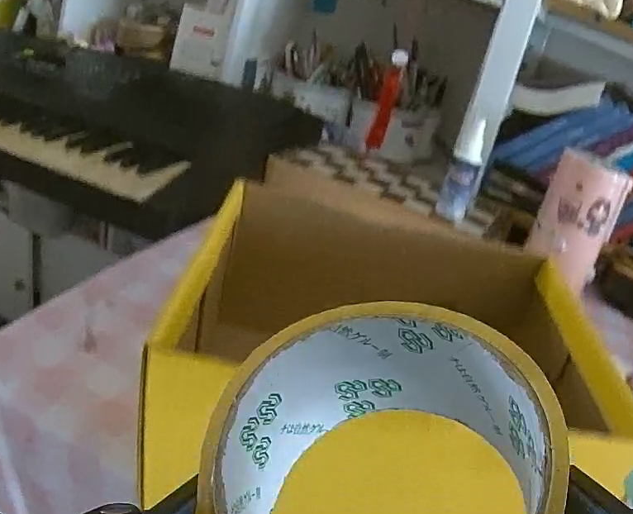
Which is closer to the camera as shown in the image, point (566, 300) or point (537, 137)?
point (566, 300)

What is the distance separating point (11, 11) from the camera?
1138 millimetres

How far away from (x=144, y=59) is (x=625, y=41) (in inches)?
28.81

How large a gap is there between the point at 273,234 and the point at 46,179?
0.37 m

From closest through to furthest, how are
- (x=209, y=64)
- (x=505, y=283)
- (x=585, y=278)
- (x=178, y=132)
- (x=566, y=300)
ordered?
1. (x=566, y=300)
2. (x=505, y=283)
3. (x=585, y=278)
4. (x=178, y=132)
5. (x=209, y=64)

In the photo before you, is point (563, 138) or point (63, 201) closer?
point (63, 201)

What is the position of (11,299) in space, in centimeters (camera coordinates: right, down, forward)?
(-70.9, 8.0, 130.7)

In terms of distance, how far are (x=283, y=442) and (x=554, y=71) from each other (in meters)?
0.94

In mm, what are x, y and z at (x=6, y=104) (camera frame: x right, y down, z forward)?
(-454, -230, 802)

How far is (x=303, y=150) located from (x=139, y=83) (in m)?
0.30

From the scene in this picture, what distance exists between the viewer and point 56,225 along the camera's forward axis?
119.1 cm

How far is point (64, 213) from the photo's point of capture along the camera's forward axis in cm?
118.3

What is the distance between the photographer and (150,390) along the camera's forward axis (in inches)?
9.65

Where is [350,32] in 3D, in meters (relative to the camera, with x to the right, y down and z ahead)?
(0.053, -0.407, 1.067)

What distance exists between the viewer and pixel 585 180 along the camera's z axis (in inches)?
23.99

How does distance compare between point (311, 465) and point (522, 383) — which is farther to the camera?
point (311, 465)

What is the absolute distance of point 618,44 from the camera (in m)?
0.75

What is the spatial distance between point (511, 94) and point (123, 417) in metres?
0.63

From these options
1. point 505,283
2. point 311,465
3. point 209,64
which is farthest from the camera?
point 209,64

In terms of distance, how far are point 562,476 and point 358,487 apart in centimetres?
17.1

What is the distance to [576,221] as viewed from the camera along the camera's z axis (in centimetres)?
62.2

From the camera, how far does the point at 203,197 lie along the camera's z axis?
65.2cm

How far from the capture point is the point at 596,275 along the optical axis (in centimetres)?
72.3
